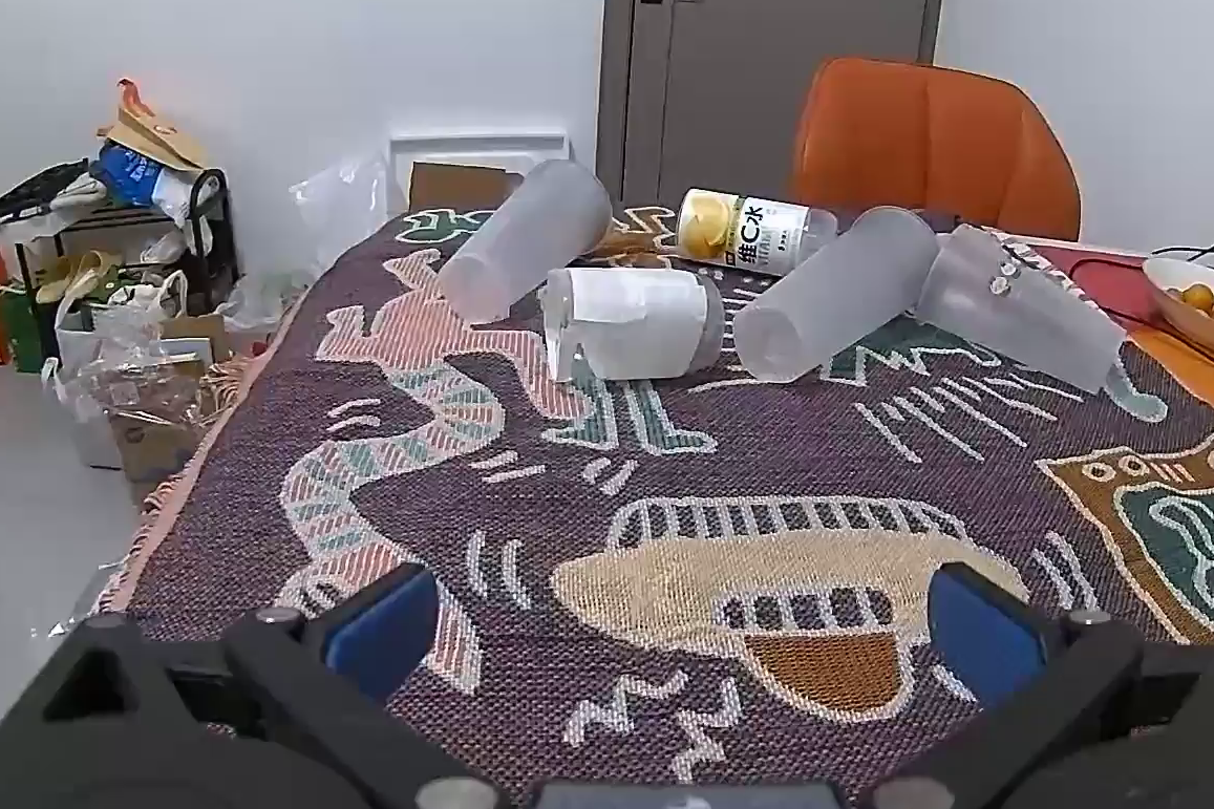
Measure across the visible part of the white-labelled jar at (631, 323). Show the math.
Actual size ≈ 6.5 cm
Edges: (631, 267), (633, 380)
Size in the image = sqrt((633 - 631)^2 + (380 - 267)^2) = 113 px
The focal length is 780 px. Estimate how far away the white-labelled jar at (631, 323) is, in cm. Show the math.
Distance = focal length * actual size / size in the image = 780 * 6.5 / 113 = 44.9 cm
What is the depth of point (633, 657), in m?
0.288
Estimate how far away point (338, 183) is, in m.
1.583
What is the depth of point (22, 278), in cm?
148.6
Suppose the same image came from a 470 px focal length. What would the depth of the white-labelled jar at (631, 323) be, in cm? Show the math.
Distance = focal length * actual size / size in the image = 470 * 6.5 / 113 = 27.0 cm
